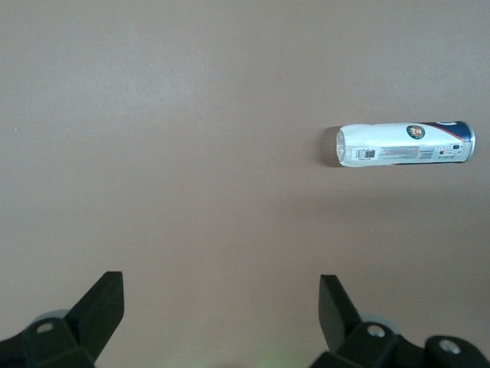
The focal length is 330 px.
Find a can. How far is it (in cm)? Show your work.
Position in the image: (406, 142)
Endpoints: (336, 146), (474, 141)
Apparent size = sqrt((474 - 336)**2 + (146 - 141)**2) = 138 px
Real size ~ 22.5 cm
Distance from the camera = focal length * real size / apparent size = 330 * 22.5 / 138 = 53.8 cm
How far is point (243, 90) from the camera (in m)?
0.611
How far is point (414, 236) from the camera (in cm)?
65.0
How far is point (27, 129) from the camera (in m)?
0.626
